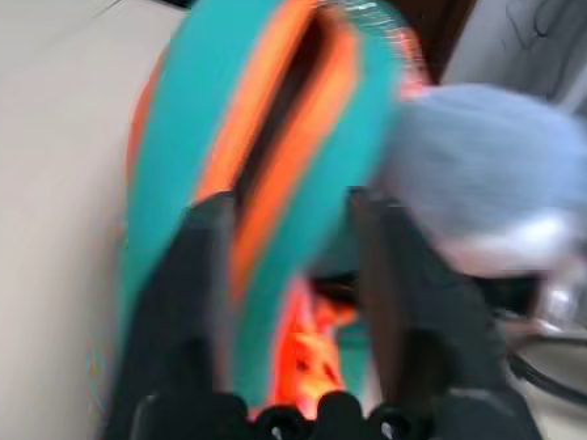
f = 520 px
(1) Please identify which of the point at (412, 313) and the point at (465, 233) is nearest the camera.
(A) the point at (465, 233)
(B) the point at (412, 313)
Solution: B
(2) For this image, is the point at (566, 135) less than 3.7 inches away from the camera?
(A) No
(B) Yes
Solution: A
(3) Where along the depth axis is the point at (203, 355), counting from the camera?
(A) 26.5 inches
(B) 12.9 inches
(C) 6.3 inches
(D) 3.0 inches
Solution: D
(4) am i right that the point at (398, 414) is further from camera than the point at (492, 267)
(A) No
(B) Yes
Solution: A
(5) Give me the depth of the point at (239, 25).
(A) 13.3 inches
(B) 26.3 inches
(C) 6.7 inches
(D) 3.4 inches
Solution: C
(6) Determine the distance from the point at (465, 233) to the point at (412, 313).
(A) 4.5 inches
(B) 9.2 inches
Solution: A
